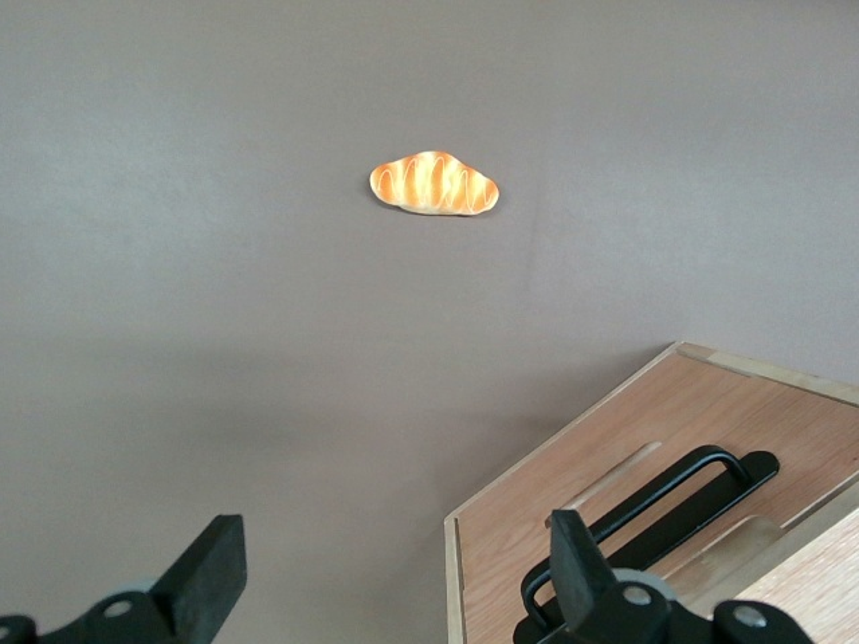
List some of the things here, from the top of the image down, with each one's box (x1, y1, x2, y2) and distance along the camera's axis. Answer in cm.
toy bread loaf: [370, 152, 499, 216]; 52.7 cm
wooden box: [446, 343, 859, 644]; 46.2 cm

